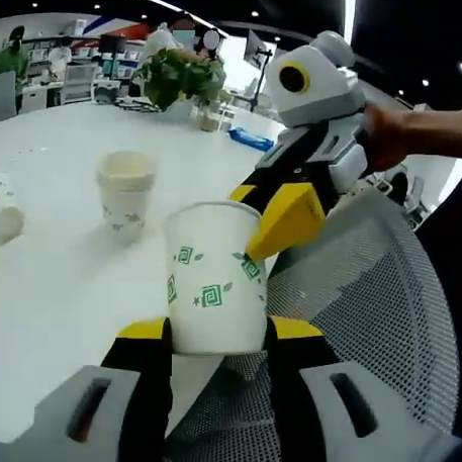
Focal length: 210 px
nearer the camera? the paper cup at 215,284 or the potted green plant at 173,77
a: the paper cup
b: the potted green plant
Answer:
a
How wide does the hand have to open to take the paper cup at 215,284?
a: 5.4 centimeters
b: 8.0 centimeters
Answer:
a
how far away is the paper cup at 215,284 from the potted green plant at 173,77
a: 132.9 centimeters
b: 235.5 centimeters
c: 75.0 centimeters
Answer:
c
